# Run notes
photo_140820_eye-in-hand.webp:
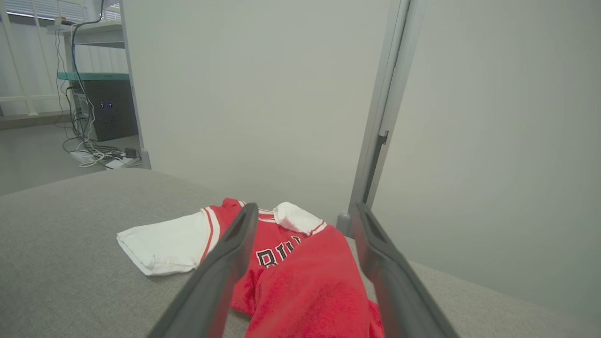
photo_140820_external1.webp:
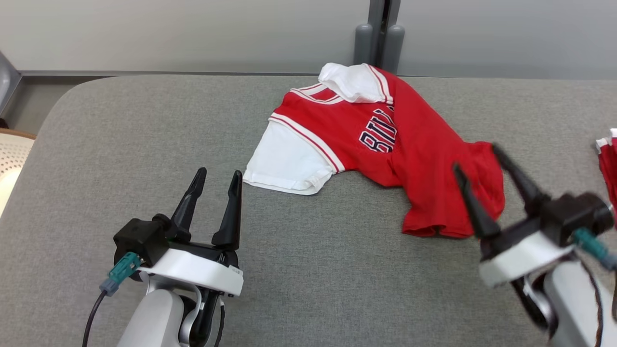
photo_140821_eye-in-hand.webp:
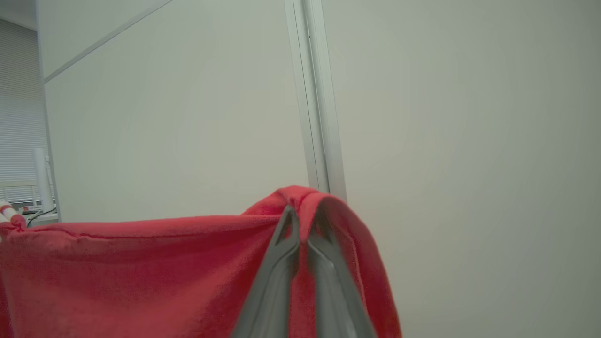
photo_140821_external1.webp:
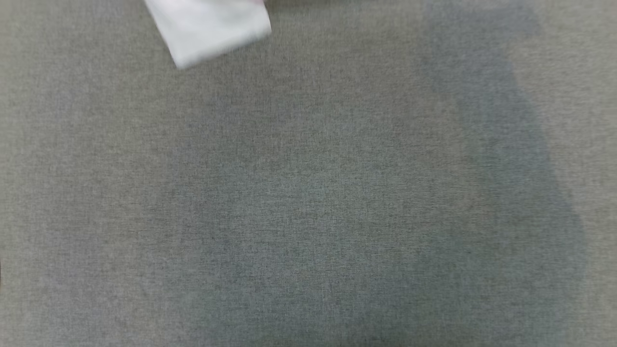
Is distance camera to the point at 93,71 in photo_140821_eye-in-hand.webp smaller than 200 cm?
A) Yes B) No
A
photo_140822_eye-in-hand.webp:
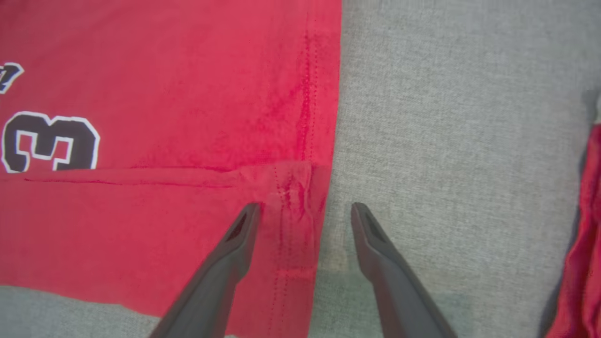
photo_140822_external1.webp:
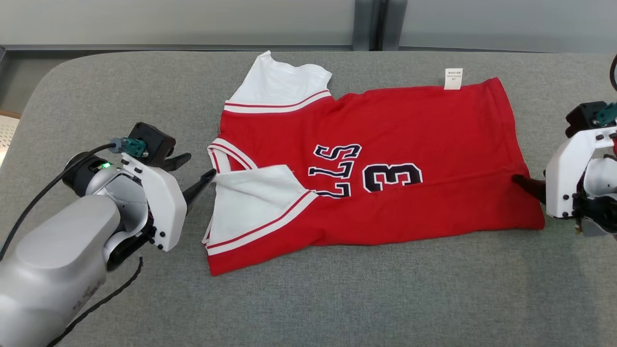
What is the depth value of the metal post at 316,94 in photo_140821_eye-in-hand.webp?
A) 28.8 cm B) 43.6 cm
B
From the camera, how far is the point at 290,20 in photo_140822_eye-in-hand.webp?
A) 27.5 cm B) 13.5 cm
B
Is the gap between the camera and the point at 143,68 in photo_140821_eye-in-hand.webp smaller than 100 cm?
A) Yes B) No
A
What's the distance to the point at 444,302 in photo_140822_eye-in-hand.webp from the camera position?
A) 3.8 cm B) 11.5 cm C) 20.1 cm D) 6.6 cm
B
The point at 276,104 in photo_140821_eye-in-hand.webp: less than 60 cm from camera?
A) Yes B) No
A
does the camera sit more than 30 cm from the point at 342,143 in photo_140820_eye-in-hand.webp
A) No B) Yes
B
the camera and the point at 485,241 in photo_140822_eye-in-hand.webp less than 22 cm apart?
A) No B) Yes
B
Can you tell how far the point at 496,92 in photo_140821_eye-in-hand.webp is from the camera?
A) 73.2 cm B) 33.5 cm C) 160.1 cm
B
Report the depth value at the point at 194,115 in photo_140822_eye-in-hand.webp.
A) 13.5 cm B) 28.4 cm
A
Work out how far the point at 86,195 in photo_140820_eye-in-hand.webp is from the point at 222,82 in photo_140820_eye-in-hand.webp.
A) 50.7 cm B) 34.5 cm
A
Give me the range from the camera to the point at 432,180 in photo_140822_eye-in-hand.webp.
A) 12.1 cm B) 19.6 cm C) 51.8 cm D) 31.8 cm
A
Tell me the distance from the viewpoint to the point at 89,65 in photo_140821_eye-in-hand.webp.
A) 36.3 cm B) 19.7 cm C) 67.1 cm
C
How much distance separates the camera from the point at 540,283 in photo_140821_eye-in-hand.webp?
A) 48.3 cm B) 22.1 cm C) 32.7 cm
C
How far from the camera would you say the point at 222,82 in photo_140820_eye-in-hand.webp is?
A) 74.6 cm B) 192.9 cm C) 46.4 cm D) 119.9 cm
A
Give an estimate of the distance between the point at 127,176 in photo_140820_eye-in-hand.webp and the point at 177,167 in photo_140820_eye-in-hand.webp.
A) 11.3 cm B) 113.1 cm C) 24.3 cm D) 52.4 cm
D
